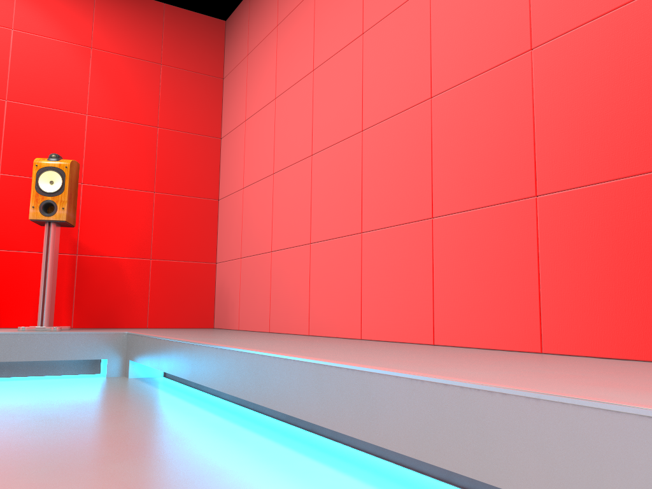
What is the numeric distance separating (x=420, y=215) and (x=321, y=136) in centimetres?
100

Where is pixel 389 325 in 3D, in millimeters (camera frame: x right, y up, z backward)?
(274, -351, -2439)

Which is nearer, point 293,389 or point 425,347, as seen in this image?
point 293,389

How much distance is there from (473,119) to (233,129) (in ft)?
8.39

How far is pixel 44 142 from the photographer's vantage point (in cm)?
385

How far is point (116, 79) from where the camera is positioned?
4136 mm

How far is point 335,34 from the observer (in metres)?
3.04

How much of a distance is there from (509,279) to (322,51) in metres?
1.85

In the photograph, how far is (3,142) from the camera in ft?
12.2

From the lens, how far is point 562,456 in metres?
0.78

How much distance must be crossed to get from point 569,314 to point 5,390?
2407 millimetres

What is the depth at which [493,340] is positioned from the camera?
1.93 meters

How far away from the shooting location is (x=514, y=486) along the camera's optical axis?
842mm

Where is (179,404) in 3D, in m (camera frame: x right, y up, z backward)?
(-0.58, -0.64, -2.25)

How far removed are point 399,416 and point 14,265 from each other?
133 inches

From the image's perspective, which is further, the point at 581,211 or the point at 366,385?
the point at 581,211

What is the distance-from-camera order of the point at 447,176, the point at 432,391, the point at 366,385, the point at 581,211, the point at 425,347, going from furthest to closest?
the point at 447,176, the point at 425,347, the point at 581,211, the point at 366,385, the point at 432,391

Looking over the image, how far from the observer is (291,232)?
3.32m

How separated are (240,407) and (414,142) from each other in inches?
50.8

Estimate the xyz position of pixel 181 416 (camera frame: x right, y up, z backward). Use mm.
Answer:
(-509, -606, -1995)

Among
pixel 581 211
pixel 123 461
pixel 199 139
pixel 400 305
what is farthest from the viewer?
pixel 199 139

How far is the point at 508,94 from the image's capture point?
1.96 meters

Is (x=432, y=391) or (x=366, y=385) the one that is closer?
(x=432, y=391)
